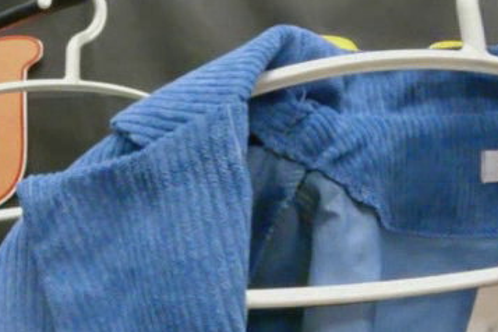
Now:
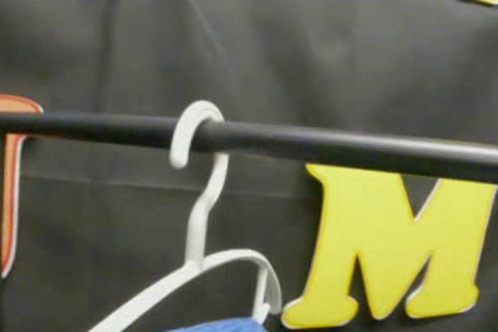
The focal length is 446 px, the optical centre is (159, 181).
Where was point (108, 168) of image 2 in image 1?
hidden
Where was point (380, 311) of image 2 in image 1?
hidden
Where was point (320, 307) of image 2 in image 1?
hidden
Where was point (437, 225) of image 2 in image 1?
hidden
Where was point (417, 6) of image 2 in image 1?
out of view
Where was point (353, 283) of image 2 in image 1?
hidden
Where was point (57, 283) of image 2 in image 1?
hidden
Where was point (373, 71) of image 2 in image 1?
out of view
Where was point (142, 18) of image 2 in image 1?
out of view
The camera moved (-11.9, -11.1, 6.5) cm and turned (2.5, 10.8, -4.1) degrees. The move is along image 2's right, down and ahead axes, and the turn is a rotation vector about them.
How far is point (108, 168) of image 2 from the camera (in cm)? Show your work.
Same point in image 1: hidden, so can't triangulate
Estimated depth ≈ 47.5 cm
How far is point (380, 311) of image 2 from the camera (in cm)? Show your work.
Same point in image 1: hidden, so can't triangulate
Estimated depth ≈ 52.0 cm
